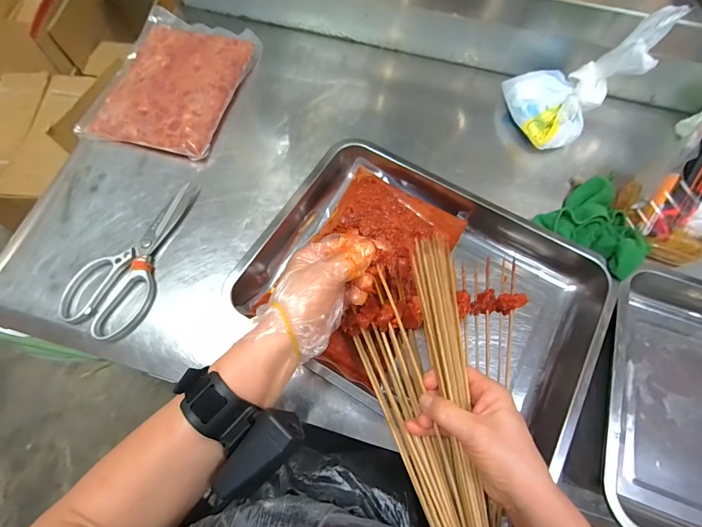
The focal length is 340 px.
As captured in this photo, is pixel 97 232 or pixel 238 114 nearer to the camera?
pixel 97 232

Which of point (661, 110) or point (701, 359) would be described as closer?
point (701, 359)

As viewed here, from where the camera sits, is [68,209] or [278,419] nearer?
[278,419]

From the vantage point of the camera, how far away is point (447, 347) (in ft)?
0.962

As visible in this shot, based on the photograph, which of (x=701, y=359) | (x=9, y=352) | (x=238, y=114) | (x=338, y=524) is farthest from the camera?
(x=9, y=352)

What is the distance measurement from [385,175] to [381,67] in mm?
229

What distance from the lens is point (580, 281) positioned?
427 millimetres

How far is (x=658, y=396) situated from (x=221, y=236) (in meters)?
0.575

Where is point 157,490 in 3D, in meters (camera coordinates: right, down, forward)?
(-0.133, 0.156, 0.230)

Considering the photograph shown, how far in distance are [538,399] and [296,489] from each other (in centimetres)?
27.4

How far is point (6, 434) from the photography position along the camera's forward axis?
0.995 m

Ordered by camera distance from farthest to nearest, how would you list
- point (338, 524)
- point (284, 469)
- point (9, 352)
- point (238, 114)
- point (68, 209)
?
point (9, 352) > point (238, 114) > point (68, 209) > point (284, 469) > point (338, 524)

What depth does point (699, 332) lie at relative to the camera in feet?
1.385

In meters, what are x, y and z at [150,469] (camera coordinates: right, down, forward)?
(-0.141, 0.145, 0.235)

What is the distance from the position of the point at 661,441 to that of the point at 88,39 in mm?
1970

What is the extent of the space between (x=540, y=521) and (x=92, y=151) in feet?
2.229

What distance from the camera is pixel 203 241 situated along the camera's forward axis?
463mm

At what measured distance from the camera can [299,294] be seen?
27.0cm

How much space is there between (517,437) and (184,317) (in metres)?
0.377

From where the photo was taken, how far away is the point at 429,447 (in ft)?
1.010

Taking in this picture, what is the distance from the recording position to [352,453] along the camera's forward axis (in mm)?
365

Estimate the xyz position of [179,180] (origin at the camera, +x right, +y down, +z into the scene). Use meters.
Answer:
(-0.249, -0.120, 0.503)

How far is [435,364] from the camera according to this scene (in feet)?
0.984
